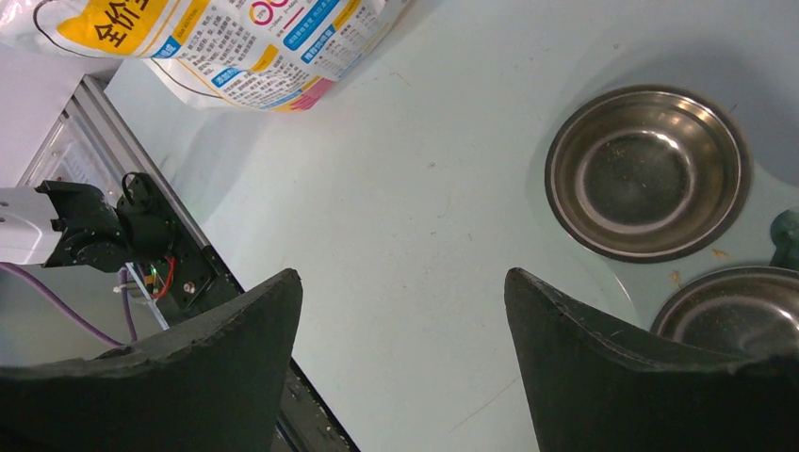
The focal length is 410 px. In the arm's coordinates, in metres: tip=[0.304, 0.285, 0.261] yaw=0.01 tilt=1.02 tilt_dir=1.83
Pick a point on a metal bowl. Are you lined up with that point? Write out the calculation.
Metal bowl: at (650, 159)
Where the gripper would land if lowered straight down: (504, 265)
Gap right in the picture: about 0.122 m
Gap up in the picture: about 0.086 m
Picture right, in the arm's axes = (cos(yaw), sin(yaw)) = (cos(0.01), sin(0.01)) = (1.000, 0.010)
Picture up, in the arm's axes = (-sin(yaw), cos(yaw)) = (-0.010, 1.000)
Move = gap right * picture right + gap up * picture up = 0.122 * (1.000, 0.010) + 0.086 * (-0.010, 1.000) = (0.121, 0.087) m
Goal = tip + move = (0.304, 0.285) + (0.121, 0.087) = (0.425, 0.372) m
Length of the move = sqrt(0.121^2 + 0.087^2) = 0.149 m
Lined up (within 0.02 m)? 0.149 >= 0.02, so no
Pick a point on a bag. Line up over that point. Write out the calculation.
Bag: at (245, 54)
Where the gripper would land if lowered straight down: (504, 265)
Gap right in the picture: about -0.174 m
Gap up in the picture: about 0.169 m
Picture right, in the arm's axes = (cos(yaw), sin(yaw)) = (cos(0.01), sin(0.01)) = (1.000, 0.010)
Picture up, in the arm's axes = (-sin(yaw), cos(yaw)) = (-0.010, 1.000)
Move = gap right * picture right + gap up * picture up = -0.174 * (1.000, 0.010) + 0.169 * (-0.010, 1.000) = (-0.176, 0.167) m
Goal = tip + move = (0.304, 0.285) + (-0.176, 0.167) = (0.128, 0.452) m
Length of the move = sqrt((-0.176)^2 + 0.167^2) = 0.243 m
Already lined up (within 0.02 m)? 0.243 >= 0.02, so no
